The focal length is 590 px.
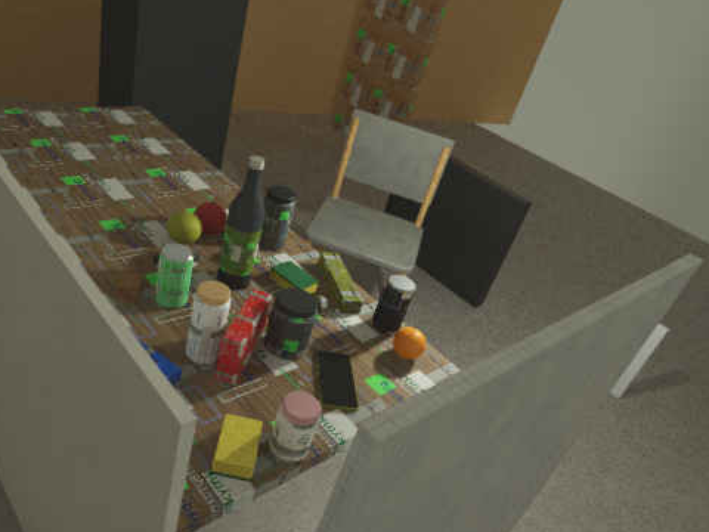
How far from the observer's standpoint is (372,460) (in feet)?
1.47

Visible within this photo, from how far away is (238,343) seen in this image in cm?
100.9

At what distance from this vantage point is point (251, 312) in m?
1.09

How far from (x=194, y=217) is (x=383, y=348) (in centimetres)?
53.5

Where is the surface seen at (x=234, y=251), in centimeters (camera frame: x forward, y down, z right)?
(124.7, -3.0, -25.7)

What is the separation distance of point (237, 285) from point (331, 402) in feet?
1.21

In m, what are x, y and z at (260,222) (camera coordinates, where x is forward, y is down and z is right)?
(1.232, -0.091, -0.198)

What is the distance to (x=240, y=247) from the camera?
48.84 inches

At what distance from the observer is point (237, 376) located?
1.05m

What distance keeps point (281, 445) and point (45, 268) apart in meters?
0.47

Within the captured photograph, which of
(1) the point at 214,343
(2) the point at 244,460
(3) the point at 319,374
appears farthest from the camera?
(3) the point at 319,374

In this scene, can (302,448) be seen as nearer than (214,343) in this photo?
Yes

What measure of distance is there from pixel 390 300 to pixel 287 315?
26.9 centimetres

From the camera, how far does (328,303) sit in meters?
1.36

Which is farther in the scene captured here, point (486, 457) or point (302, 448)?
point (302, 448)

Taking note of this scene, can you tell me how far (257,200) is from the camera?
1.21m

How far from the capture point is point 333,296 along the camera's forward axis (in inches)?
54.43
